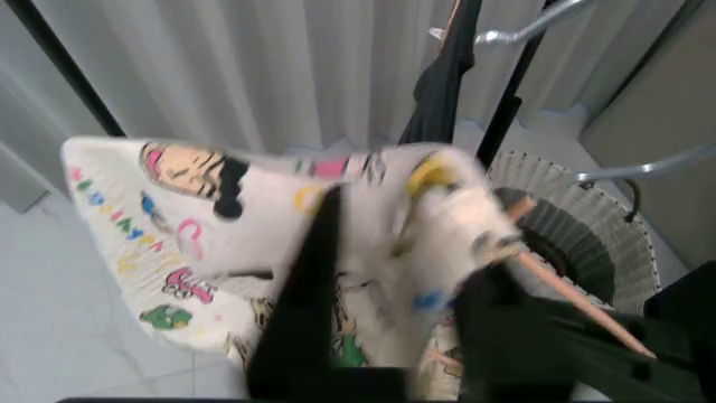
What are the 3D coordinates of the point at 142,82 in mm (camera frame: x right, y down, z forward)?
(-712, -408, 1197)

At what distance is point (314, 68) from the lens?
1.280 meters

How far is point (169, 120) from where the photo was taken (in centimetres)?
135.8

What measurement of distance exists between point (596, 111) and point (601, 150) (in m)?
0.279

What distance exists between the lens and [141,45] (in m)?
1.095

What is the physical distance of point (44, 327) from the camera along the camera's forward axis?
3.877 ft

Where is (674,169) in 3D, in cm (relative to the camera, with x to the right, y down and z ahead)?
(115.9, -12.9, 131.4)

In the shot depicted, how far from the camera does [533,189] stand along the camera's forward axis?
1.103 metres

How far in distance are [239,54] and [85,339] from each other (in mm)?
1045

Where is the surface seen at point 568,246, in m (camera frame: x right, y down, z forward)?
(0.677, 0.135, 1.153)

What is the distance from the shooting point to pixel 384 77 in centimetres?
136.3

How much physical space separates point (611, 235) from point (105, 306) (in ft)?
5.221

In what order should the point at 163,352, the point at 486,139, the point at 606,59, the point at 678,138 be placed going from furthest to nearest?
the point at 606,59 → the point at 678,138 → the point at 163,352 → the point at 486,139

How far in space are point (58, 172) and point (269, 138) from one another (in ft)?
2.595

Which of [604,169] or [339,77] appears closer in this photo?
[339,77]

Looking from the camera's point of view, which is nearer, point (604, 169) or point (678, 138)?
point (678, 138)

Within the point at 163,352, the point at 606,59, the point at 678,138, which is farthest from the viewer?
the point at 606,59

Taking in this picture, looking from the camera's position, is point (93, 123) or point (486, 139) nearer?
point (486, 139)

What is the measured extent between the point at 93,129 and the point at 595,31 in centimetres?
190.5

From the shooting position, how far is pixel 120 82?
1.146 metres

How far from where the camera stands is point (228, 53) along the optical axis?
113.4 centimetres

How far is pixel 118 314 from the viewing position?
1210 millimetres

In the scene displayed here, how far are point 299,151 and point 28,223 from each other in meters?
1.075
